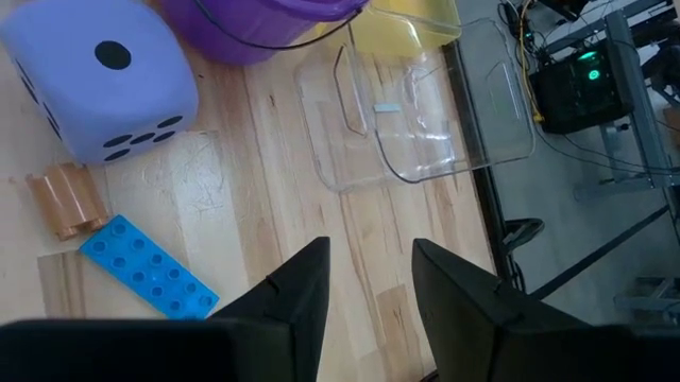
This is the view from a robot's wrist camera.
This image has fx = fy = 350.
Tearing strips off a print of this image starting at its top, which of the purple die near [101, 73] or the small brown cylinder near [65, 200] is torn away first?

the purple die

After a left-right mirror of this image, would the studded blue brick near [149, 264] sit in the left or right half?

right

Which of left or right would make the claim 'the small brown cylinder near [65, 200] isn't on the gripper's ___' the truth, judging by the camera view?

right

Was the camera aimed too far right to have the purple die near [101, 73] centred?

yes

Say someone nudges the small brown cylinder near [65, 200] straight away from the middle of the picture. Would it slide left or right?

left

